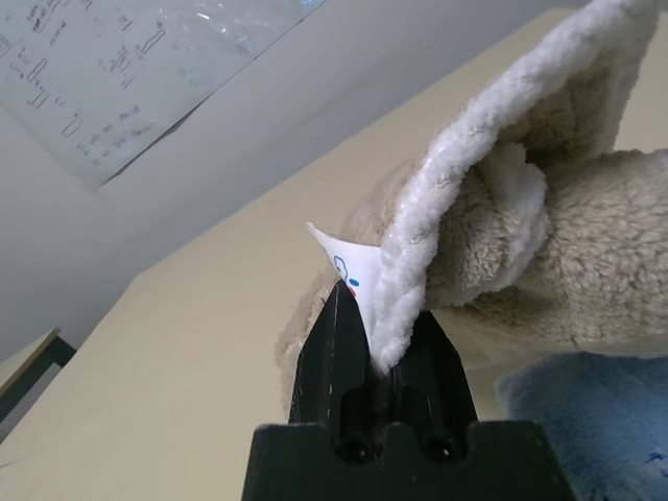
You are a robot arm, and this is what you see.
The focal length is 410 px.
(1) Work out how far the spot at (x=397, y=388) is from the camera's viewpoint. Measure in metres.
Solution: 0.080 m or so.
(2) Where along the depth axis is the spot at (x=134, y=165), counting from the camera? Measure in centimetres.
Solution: 127.5 cm, roughly.
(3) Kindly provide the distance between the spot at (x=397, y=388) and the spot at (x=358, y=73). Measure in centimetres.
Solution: roughly 107.7 cm
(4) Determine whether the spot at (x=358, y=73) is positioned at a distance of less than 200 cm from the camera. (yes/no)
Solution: Yes
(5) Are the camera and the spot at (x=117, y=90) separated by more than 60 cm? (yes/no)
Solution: Yes
